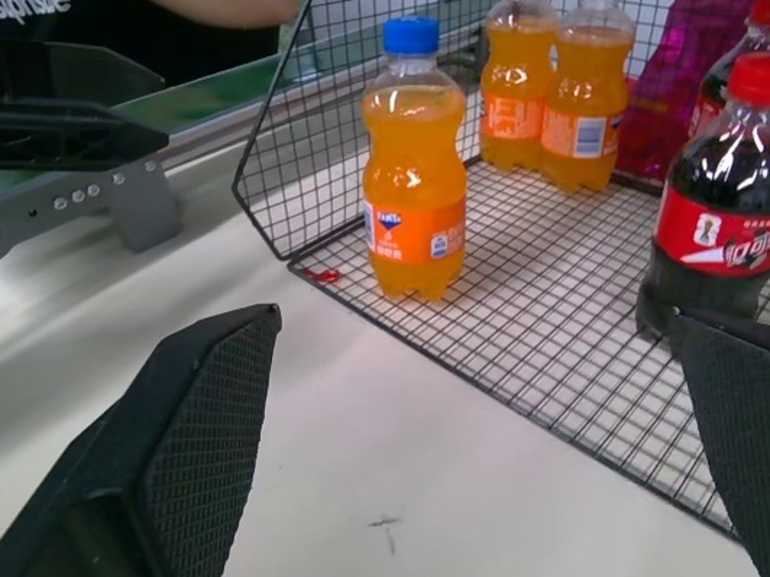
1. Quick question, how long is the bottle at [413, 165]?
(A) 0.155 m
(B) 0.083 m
A
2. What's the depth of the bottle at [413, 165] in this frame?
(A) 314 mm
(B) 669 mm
A
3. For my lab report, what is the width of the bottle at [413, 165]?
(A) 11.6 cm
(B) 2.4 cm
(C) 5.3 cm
C
